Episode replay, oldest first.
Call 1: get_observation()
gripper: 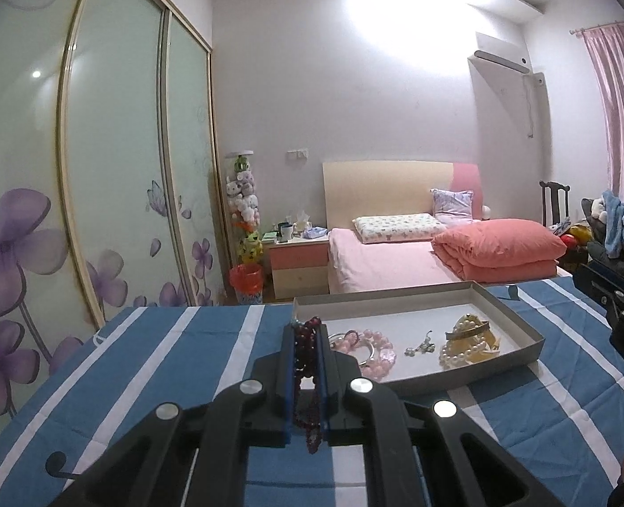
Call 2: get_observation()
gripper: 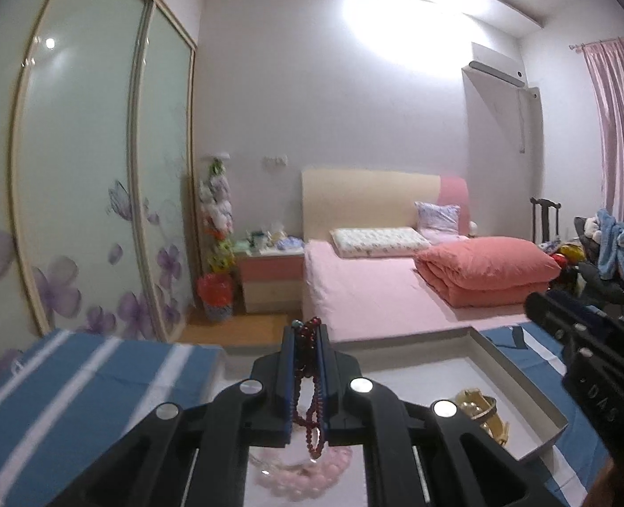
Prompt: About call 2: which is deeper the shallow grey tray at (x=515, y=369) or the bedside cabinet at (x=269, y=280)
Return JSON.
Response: {"result": "bedside cabinet"}

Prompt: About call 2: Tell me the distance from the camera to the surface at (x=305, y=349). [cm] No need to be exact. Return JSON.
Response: {"result_cm": 12}

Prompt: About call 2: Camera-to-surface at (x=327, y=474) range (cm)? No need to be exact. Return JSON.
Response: {"result_cm": 15}

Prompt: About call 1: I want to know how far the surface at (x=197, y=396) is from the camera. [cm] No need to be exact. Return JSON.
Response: {"result_cm": 26}

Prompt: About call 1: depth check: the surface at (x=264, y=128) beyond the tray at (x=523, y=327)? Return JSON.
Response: {"result": true}

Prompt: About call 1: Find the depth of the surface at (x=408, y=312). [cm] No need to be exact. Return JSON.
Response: {"result_cm": 42}

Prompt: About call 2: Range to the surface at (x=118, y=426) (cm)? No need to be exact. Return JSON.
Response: {"result_cm": 18}

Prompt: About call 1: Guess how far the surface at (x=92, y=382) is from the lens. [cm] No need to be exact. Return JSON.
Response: {"result_cm": 26}

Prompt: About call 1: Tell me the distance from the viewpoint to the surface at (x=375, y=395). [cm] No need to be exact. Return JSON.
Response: {"result_cm": 7}

